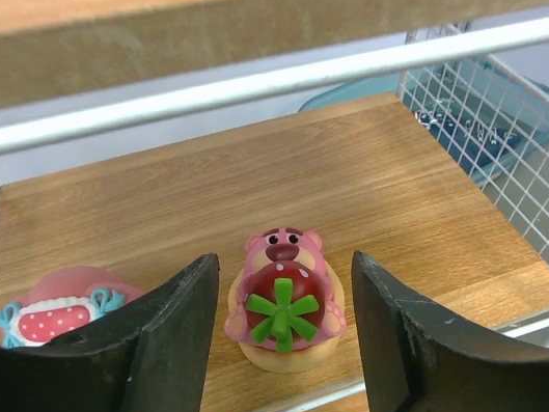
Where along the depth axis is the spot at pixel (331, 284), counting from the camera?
18.0 centimetres

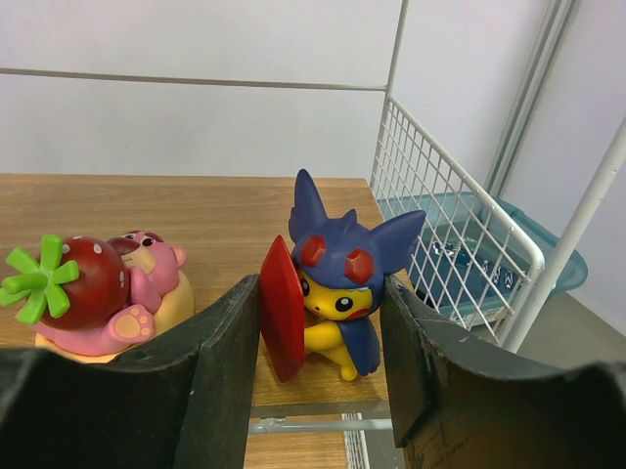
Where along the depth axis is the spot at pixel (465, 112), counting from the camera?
65.9 centimetres

